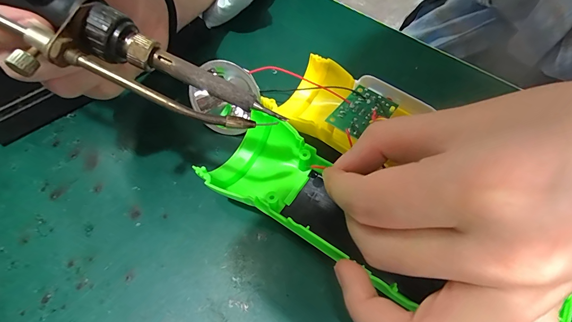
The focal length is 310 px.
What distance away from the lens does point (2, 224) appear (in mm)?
170

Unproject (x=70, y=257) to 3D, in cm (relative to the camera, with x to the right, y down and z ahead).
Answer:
(-10.9, 4.9, 15.8)

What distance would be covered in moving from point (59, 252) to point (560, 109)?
0.717ft

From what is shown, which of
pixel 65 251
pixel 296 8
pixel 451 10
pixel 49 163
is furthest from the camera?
pixel 451 10

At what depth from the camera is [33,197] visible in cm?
18.0

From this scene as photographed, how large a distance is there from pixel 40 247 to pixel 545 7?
339mm

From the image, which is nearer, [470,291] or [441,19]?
[470,291]

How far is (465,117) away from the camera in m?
0.113

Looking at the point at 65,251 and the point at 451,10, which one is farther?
the point at 451,10

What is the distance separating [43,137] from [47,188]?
0.044 metres

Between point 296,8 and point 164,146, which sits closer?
point 164,146

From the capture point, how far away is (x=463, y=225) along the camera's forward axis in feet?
0.278

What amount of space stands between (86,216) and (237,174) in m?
0.085

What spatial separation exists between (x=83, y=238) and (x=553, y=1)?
0.313m

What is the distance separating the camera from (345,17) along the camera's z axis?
275 millimetres

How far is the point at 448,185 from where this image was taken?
85 millimetres

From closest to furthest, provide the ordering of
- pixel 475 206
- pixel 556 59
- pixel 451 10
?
1. pixel 475 206
2. pixel 556 59
3. pixel 451 10

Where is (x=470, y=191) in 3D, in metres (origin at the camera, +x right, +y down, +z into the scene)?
(0.048, 0.008, 0.080)

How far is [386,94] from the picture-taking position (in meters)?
0.172

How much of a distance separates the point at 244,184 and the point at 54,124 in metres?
0.143

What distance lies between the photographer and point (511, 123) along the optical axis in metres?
0.093

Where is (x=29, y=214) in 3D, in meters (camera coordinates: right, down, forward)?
(-0.142, 0.030, 0.172)

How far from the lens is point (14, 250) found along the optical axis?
0.162m
